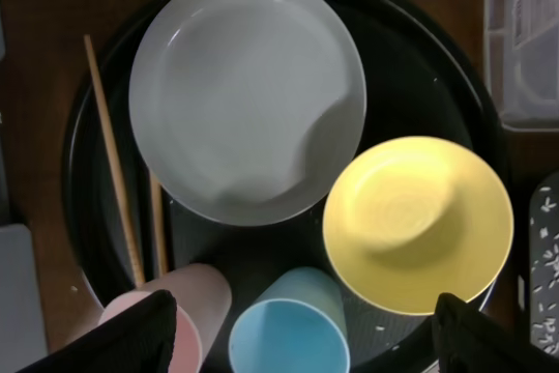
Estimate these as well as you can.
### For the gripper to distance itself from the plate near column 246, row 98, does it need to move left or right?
right

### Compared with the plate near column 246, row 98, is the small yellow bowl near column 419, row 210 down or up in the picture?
down

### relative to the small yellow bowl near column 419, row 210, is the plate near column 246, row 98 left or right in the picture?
left

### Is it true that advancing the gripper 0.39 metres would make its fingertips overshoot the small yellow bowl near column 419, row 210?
yep

